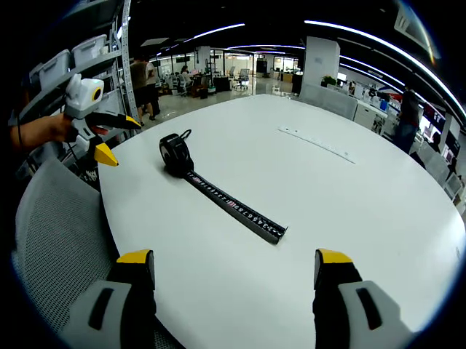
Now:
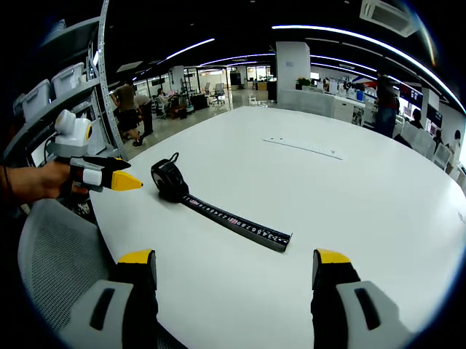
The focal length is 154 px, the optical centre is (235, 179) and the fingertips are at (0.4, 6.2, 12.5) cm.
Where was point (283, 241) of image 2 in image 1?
[277, 233]
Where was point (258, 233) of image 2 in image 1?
[253, 220]
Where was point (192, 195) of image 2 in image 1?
[196, 173]
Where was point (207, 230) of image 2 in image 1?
[205, 210]
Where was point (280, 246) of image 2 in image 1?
[273, 238]
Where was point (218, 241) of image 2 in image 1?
[213, 222]
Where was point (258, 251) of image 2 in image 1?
[251, 239]
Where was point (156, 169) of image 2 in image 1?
[164, 142]
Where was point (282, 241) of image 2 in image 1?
[276, 233]
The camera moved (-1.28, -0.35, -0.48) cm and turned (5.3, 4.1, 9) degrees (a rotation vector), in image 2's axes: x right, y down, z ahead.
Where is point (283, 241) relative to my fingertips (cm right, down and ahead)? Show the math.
In image 1: (277, 233)
Lens distortion: small
With the camera's turn undone = (277, 233) rotated by (-5.3, -4.1, -9) degrees = (276, 242)
Shift in x = 276 − 283 = -7 px, too small to triangulate
Depth ≈ 21.5 cm
Right of the camera ≈ 7.3 cm
Down from the camera ≈ 9.5 cm
From the fingertips = (right, down, depth) − fingertips = (7.3, 9.5, 21.5) − (0.4, 6.2, 12.5) = (6.9, 3.3, 9.0) cm
If I closed now, would that point be between the fingertips? no
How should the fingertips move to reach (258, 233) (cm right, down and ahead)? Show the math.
In image 1: (253, 220)
Lens distortion: small
With the camera's turn undone = (253, 220) rotated by (-5.3, -4.1, -9) degrees = (250, 233)
Shift in x = 250 − 258 = -8 px, too small to triangulate
Depth ≈ 23.6 cm
Right of the camera ≈ 3.6 cm
Down from the camera ≈ 8.6 cm
From the fingertips = (right, down, depth) − fingertips = (3.6, 8.6, 23.6) − (0.4, 6.2, 12.5) = (3.2, 2.4, 11.1) cm
If I closed now, would that point be between the fingertips? no
